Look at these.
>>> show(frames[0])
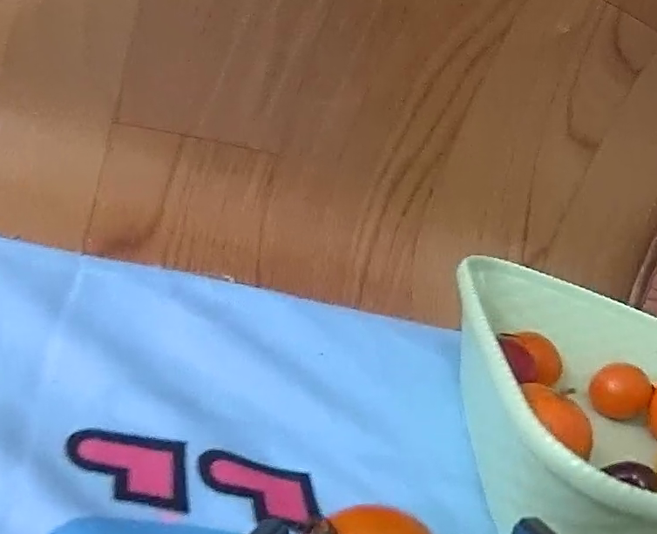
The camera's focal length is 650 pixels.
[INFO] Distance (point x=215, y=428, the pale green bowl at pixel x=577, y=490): 119 millimeters
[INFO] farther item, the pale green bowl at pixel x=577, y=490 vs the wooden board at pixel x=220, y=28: The wooden board
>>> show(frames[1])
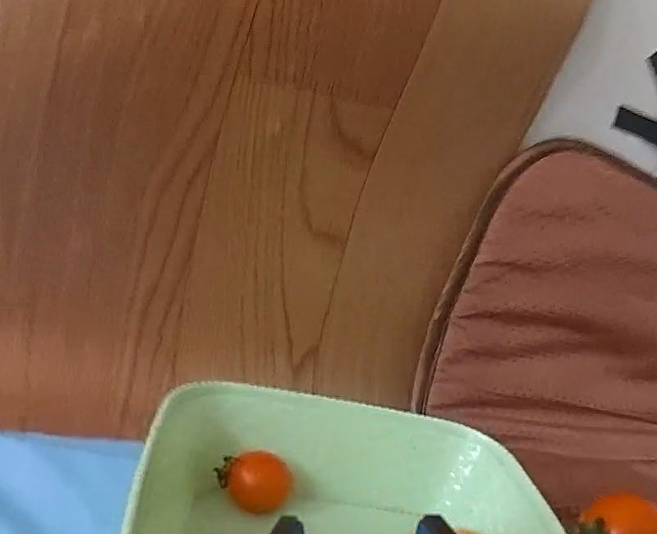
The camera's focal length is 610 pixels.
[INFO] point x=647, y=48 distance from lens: 382 millimeters
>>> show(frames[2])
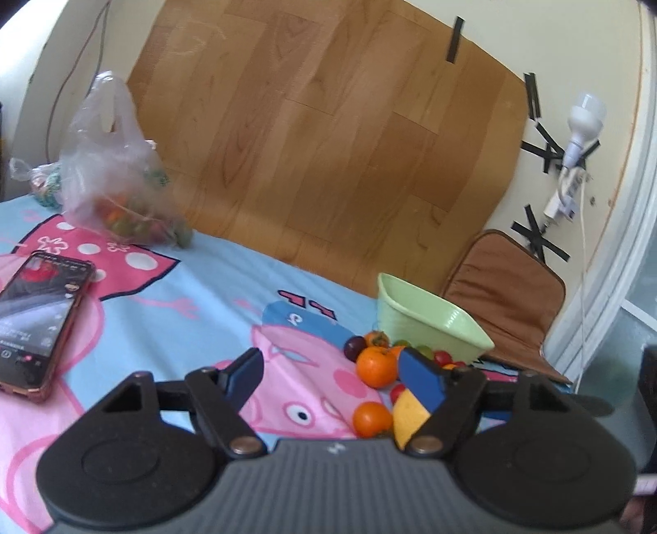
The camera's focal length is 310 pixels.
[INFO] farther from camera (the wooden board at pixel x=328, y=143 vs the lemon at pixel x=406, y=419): The wooden board
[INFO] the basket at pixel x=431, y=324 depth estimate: 357 millimeters
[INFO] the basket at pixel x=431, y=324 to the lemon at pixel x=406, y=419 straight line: 176 millimeters
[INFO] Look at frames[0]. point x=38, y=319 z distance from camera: 234 millimeters
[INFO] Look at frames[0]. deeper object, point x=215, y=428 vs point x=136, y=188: Point x=136, y=188
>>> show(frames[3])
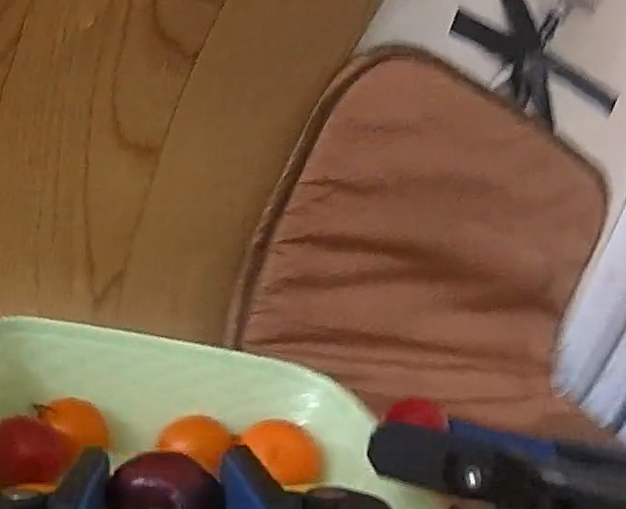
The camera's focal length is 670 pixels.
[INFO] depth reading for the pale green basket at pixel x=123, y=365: 280 millimeters
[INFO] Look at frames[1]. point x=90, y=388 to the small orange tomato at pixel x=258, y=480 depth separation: 69 millimeters
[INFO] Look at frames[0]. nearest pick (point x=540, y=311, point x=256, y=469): Point x=256, y=469
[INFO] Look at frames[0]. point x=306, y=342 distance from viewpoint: 283 millimeters
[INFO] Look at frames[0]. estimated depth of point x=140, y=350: 237 millimeters
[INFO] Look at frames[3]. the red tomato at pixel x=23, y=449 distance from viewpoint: 219 millimeters
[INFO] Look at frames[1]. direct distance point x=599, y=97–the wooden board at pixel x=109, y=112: 312 millimeters
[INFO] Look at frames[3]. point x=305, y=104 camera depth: 381 millimeters
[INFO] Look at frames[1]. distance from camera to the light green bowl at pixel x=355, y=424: 305 millimeters
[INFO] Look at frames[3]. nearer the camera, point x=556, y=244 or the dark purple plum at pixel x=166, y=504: The dark purple plum at pixel x=166, y=504
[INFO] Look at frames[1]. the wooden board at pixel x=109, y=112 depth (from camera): 298 millimeters
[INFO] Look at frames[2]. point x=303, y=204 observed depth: 535 millimeters
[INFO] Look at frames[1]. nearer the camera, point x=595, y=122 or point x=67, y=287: Point x=67, y=287
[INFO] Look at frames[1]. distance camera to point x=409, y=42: 319 millimeters
